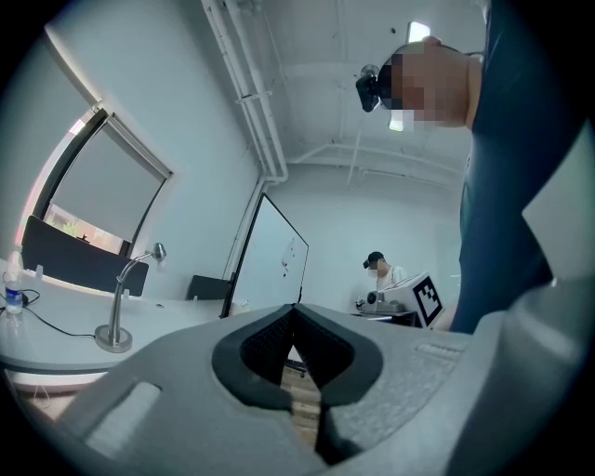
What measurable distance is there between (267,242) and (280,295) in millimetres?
554

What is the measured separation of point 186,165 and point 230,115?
89.9 cm

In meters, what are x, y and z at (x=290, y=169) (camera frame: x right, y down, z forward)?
(-0.126, -1.354, 2.673)

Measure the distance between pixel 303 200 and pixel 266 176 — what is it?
754 mm

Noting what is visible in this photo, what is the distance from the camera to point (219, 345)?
0.05 m

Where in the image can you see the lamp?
(115,314)

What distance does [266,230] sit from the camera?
3.335 feet

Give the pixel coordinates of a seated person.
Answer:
[383,278]

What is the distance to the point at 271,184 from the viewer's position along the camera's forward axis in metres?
2.40

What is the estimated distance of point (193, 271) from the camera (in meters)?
1.20

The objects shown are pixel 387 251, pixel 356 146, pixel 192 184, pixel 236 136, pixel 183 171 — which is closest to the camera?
pixel 183 171

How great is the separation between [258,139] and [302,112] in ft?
3.10

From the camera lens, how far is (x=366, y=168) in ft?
6.98

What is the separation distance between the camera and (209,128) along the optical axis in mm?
1074

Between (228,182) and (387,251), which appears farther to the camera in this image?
(387,251)

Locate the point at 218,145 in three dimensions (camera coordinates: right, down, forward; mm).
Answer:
(-855, -991, 1250)

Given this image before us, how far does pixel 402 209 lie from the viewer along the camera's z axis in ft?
6.98

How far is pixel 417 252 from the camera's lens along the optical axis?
1.85 meters

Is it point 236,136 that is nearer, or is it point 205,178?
point 205,178
